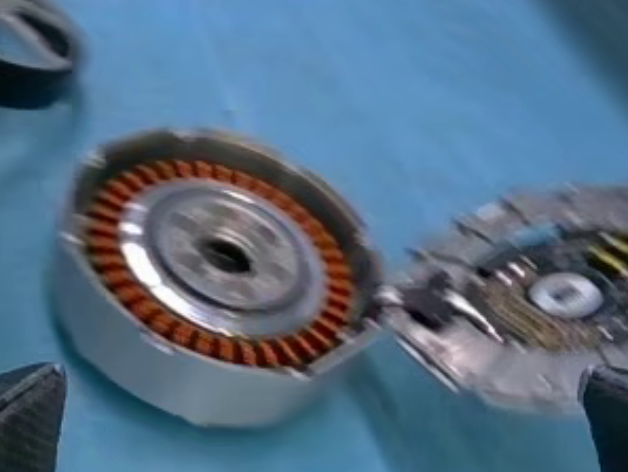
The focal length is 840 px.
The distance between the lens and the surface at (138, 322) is 19.7 centimeters.
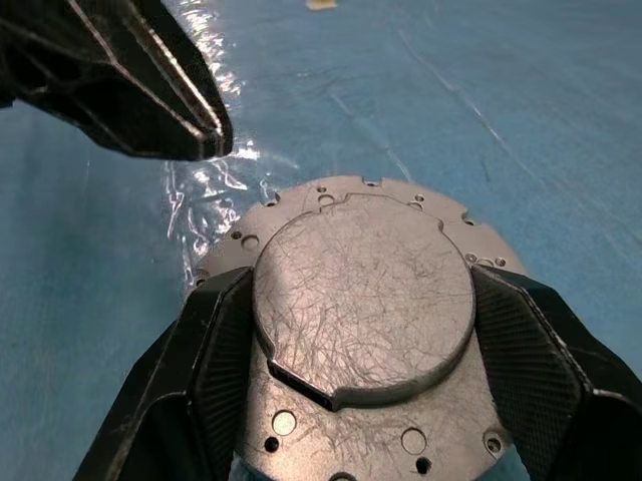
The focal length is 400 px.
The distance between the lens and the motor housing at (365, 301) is 9.1 centimeters.
